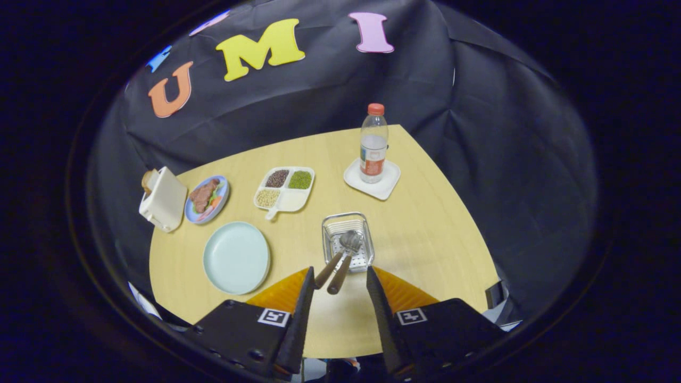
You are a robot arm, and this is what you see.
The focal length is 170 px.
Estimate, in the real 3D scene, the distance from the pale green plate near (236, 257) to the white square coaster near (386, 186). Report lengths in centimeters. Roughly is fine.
42 centimeters.

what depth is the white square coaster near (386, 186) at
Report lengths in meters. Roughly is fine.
0.42 meters.

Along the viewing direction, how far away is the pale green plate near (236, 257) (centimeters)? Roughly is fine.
32 centimeters.

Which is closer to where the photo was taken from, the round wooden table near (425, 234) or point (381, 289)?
Point (381, 289).

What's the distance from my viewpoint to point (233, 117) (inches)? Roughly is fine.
21 inches.

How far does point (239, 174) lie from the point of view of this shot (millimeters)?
530 millimeters.

